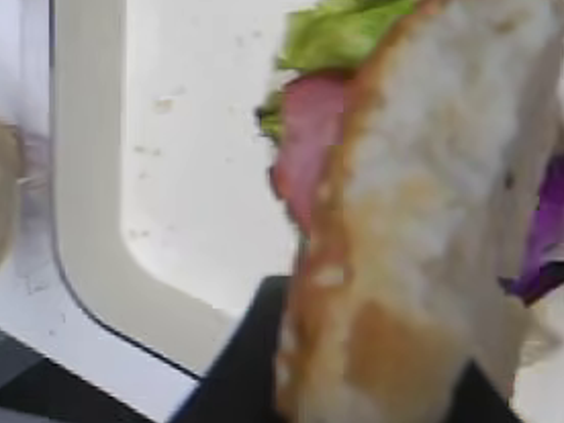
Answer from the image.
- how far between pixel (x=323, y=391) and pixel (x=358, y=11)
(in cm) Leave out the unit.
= 17.3
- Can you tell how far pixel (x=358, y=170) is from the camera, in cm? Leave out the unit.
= 8.4
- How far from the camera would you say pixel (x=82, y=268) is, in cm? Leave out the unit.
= 37.0
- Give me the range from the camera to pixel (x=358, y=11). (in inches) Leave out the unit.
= 9.5
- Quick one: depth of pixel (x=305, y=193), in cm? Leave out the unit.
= 27.8
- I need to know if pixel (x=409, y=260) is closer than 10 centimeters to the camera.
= yes
